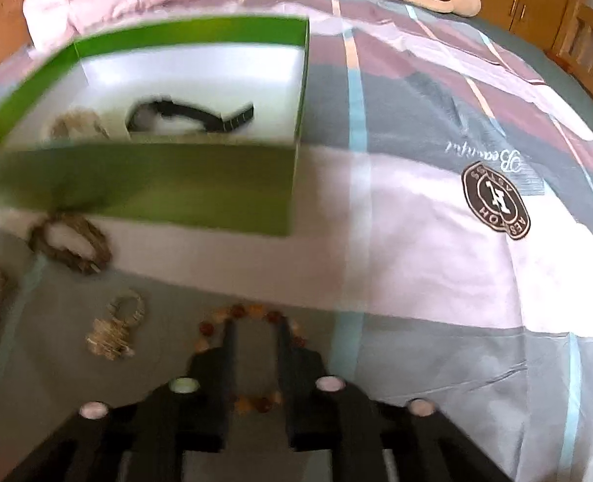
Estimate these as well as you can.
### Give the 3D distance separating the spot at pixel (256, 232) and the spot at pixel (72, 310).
about 12.6cm

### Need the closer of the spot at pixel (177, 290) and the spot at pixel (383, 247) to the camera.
the spot at pixel (177, 290)

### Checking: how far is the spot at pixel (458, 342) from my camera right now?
about 15.7cm

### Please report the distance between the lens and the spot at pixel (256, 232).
about 17.9cm

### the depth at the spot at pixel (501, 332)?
about 16.1cm

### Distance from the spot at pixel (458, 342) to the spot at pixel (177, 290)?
about 17.0cm

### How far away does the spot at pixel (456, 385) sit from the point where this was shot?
about 14.3cm

